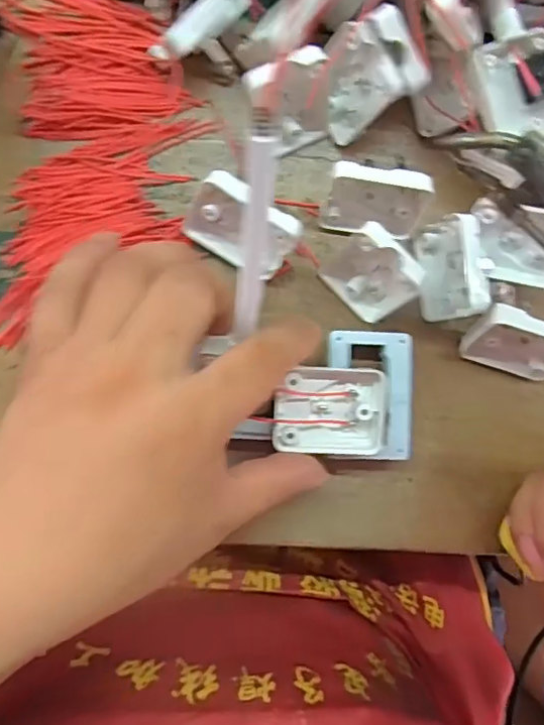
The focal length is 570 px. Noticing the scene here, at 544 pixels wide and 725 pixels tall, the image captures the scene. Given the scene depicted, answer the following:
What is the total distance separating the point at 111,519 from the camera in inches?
7.40

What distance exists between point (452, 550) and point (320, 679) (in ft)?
0.30

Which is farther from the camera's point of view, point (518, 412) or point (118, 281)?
point (518, 412)

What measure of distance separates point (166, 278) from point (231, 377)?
0.04 metres

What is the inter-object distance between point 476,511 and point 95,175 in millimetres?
254

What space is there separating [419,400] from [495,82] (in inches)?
6.27

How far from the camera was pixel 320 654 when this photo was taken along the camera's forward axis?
12.33 inches

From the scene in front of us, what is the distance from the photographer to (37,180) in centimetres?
27.1

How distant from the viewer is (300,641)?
314 mm

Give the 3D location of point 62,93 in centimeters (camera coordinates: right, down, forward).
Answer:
(-9.8, -12.6, 26.5)

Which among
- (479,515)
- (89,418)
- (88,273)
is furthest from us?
(479,515)

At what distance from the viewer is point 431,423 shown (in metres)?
0.29

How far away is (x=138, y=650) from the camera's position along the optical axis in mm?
299

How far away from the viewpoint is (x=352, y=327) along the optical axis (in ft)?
0.95

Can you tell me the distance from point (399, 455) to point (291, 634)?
12.1cm

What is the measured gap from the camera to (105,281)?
210 mm

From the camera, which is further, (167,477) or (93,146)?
(93,146)

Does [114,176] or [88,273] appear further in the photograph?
[114,176]

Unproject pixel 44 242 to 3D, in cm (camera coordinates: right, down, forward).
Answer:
(-10.6, -5.7, 27.2)

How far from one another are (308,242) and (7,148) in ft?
0.50

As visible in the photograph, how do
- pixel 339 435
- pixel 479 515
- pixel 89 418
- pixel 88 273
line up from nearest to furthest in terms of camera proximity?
pixel 89 418, pixel 88 273, pixel 339 435, pixel 479 515

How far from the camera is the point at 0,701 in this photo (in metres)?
0.29

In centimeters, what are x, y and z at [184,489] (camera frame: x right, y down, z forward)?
(-2.9, 4.2, 19.5)
